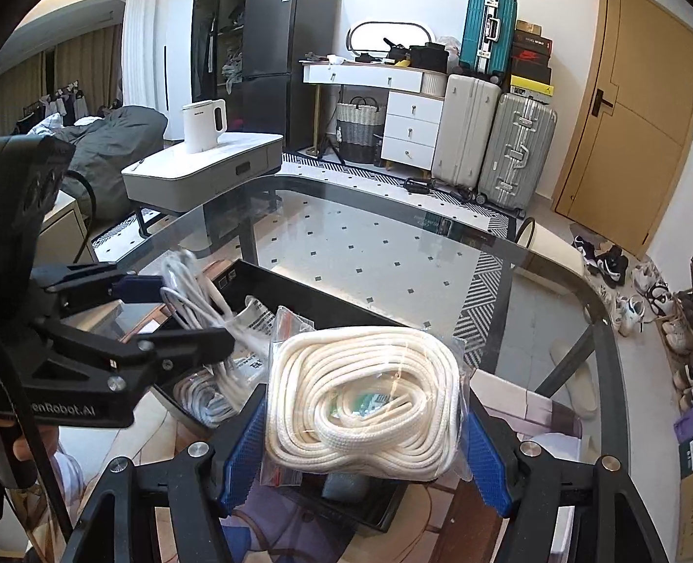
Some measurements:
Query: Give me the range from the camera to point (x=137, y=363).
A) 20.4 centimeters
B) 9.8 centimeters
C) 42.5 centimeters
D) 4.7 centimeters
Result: B
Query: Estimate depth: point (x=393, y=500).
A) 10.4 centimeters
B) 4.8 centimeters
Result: A
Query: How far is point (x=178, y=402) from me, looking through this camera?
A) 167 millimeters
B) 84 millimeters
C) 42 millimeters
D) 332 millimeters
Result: A
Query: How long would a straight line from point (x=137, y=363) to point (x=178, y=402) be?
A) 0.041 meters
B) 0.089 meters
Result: B
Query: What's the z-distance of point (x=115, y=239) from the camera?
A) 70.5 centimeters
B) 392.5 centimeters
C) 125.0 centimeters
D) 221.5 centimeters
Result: C
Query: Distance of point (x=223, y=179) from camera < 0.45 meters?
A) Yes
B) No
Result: B
